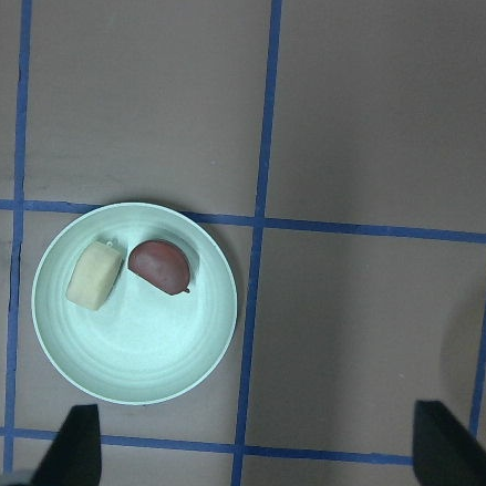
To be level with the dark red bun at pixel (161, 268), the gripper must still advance 31.9 cm.
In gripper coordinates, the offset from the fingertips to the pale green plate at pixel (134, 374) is 9.4 cm left, 12.8 cm down and 35.4 cm forward.
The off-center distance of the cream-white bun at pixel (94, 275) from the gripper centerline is 12.4 cm left.
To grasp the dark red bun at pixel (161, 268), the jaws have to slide left.
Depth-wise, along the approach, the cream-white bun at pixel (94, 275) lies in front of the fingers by 32.0 cm.
